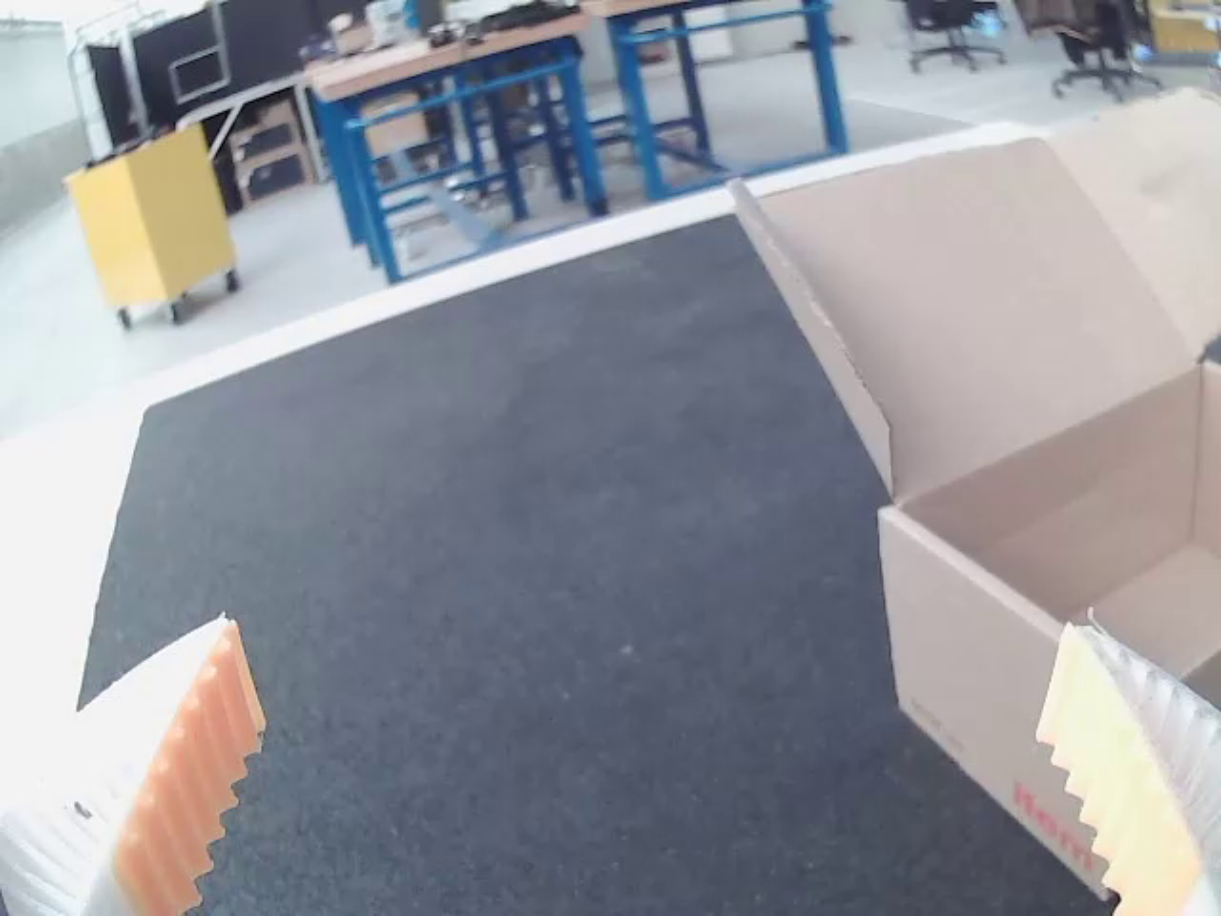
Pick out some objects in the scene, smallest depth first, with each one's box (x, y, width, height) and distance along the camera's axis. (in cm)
- open cardboard box: [733, 92, 488, 801], 36.9 cm
- yellow rolling cabinet: [67, 124, 171, 204], 424.4 cm
- black office chair: [1051, 0, 113, 101], 492.3 cm

